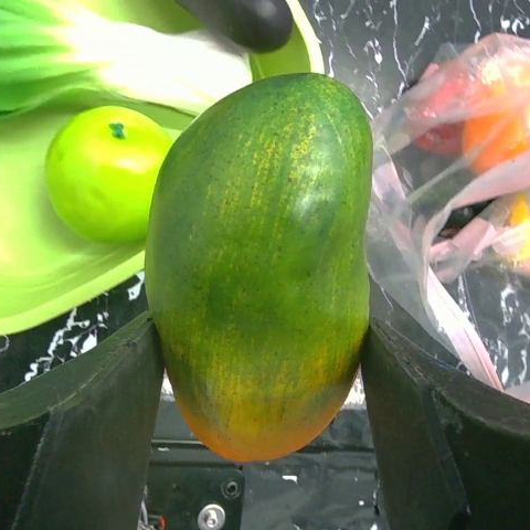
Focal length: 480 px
The green-and-orange fruit at (257, 266) has a width of 6 centimetres.
Taking depth into account, the green-and-orange fruit at (257, 266) and the green round fruit at (99, 170) are 17 centimetres apart.
The green-and-orange fruit at (257, 266) is at a depth of 11 centimetres.
A ruler laid along the green-and-orange fruit at (257, 266) would read about 10 centimetres.
The range from the camera to the green round fruit at (99, 170) is 25 centimetres.
